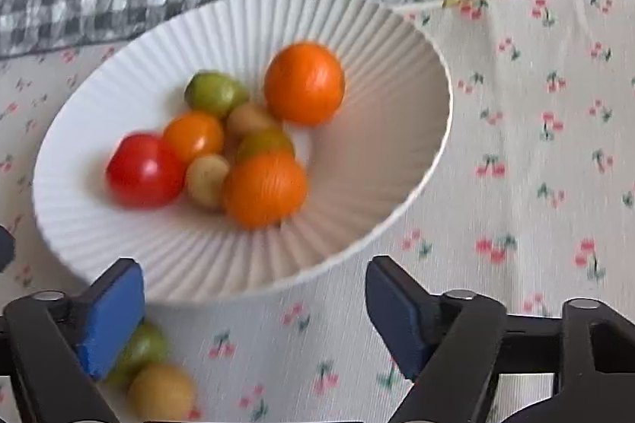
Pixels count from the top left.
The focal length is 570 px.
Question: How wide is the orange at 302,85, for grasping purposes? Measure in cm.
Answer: 4.1 centimeters

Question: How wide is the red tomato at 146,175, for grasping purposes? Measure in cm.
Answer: 3.6 centimeters

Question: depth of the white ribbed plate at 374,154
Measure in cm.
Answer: 25.7 centimeters

